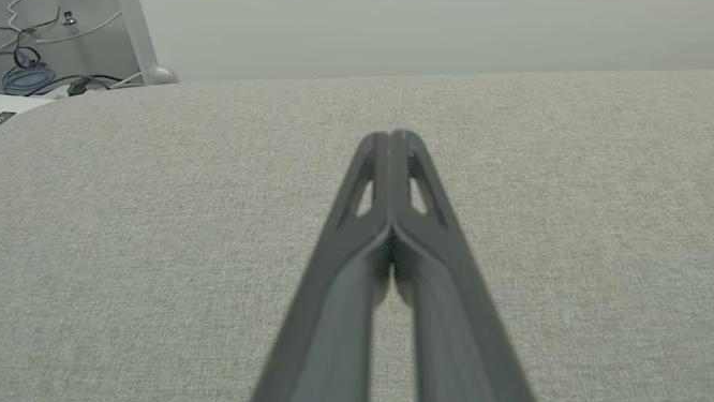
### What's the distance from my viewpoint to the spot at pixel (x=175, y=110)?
approx. 0.433 m

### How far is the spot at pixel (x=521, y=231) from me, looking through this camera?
approx. 0.301 m

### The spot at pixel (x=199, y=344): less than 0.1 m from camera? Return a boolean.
false

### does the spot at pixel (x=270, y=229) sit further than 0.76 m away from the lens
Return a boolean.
false

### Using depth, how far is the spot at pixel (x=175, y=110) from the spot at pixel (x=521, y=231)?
approx. 0.294 m

